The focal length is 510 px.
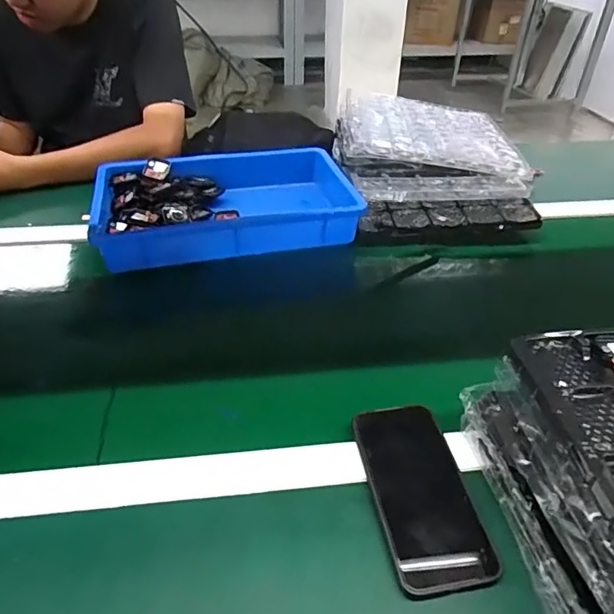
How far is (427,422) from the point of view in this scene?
475mm

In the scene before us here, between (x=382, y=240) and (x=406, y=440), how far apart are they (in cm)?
37.9

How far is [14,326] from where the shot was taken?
1.30 metres

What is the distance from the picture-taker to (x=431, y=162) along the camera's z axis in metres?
0.76

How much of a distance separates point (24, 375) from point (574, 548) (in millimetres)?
1487

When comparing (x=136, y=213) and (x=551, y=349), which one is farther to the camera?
(x=136, y=213)

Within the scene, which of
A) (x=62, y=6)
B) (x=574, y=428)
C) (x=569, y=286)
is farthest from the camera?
(x=569, y=286)

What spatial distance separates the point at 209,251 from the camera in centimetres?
70.1

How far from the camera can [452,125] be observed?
0.87 meters

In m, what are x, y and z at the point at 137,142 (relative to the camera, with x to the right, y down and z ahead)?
(-0.313, -0.302, 0.946)

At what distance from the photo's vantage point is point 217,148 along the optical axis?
0.90 meters

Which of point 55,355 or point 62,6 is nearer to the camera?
point 62,6

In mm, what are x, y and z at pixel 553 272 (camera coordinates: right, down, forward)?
(639, -89, 1332)

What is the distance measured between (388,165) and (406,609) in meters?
0.67

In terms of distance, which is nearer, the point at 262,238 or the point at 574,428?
the point at 574,428

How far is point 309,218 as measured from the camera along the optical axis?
0.72 meters

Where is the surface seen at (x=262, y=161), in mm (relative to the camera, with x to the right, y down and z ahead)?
(-75, -244, 863)

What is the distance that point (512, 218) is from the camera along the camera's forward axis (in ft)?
2.56

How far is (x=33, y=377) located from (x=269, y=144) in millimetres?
1056

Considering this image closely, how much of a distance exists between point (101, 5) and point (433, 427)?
34.94 inches

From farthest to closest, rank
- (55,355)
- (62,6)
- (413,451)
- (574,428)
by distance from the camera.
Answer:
1. (55,355)
2. (62,6)
3. (413,451)
4. (574,428)

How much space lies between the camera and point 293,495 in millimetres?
438

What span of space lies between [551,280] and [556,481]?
3.582ft
